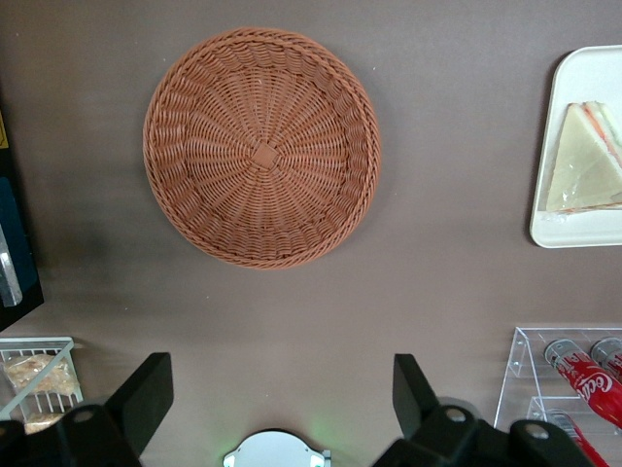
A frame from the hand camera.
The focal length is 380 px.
Q1. Find the depth of the tray at (583, 73).
A1. 47.6cm

Q2. Find the depth of the point at (539, 448).
A2. 9.0cm

Q3. Find the depth of the point at (310, 203).
A3. 52.4cm

Q4. Find the depth of the point at (373, 387).
A4. 65.3cm

Q5. Find the depth of the point at (259, 392).
A5. 66.0cm

Q6. Find the depth of the point at (269, 41).
A6. 41.7cm

Q7. From the camera, how far is the point at (18, 223)?
A7. 51.5cm

